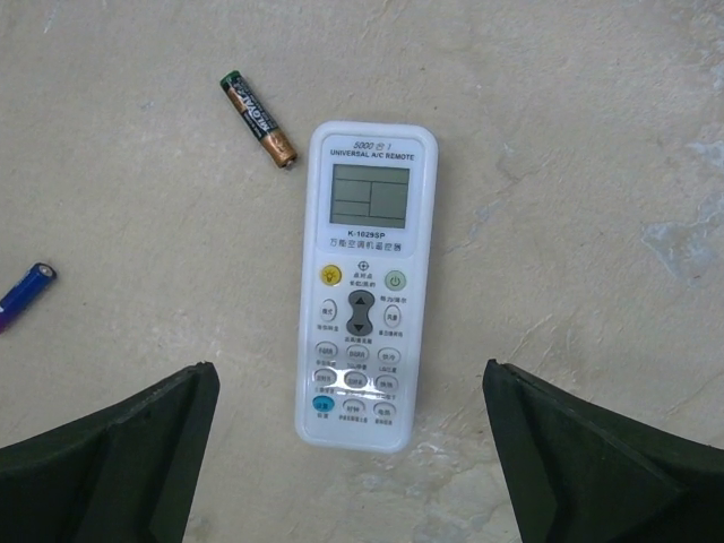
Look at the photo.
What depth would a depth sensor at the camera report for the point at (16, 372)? Depth: 23.5 cm.
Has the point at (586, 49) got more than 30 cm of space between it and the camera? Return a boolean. false
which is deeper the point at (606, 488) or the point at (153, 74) the point at (153, 74)
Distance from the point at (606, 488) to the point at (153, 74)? Best guess: 22.1 cm.
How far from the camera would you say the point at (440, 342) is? Looks like 21.4 cm.
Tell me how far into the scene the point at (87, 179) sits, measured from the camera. About 21.9 cm.
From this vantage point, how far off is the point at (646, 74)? It's roughly 19.4 cm from the lens.
